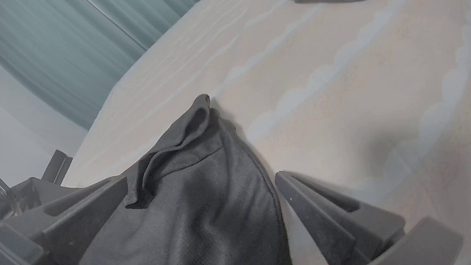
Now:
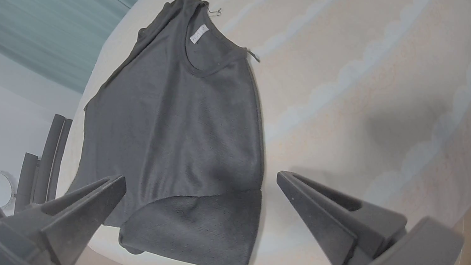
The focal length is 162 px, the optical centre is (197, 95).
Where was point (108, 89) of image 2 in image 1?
hidden
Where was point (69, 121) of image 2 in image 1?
[70, 158]
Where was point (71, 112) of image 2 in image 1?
[73, 151]
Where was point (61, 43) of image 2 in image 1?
[70, 76]
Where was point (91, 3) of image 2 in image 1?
[105, 39]
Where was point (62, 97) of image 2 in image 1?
[65, 131]
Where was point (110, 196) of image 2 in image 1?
on the gripper
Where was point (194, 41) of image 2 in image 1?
out of view
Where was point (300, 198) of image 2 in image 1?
on the gripper
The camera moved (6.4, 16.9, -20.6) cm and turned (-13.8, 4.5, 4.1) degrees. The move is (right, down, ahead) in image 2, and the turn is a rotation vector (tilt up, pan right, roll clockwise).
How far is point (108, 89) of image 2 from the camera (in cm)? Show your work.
Same point in image 1: hidden, so can't triangulate
Depth by eye ~ 47.0 cm
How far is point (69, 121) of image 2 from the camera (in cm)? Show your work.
Same point in image 1: (70, 158)
Lens distortion: too large to triangulate
Depth by eye ~ 191.9 cm
